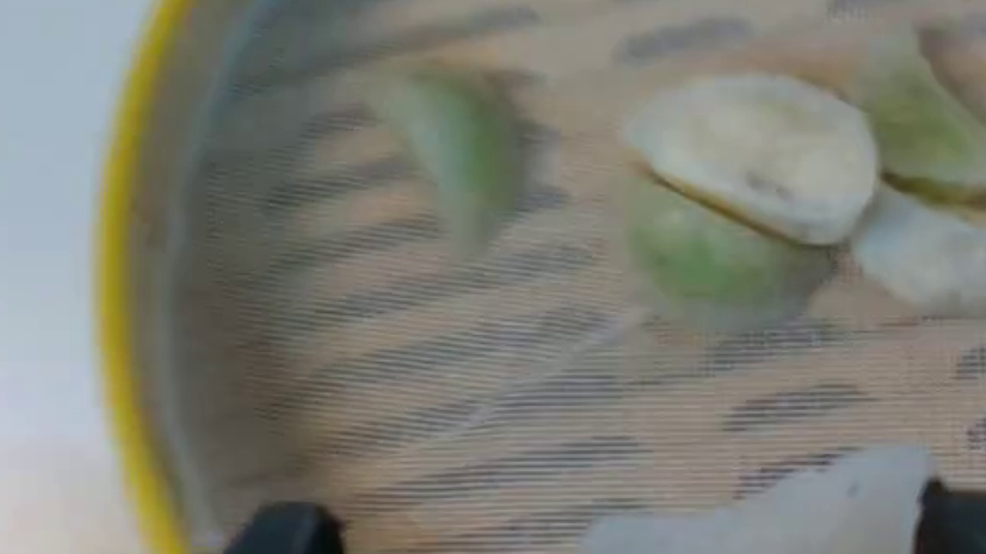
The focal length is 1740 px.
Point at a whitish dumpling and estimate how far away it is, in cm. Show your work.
Position in the image: (748, 139)
Endpoints: (653, 96), (871, 194)
Size in pixels = √((871 - 653)² + (194 - 96)²) = 239 px
True size ≈ 5.0 cm
Depth = focal length · true size / size in pixels = 1740 · 5.0 / 239 = 36.4 cm
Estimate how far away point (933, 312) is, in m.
0.359
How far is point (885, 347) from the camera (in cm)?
36.0
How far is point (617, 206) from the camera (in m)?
0.372
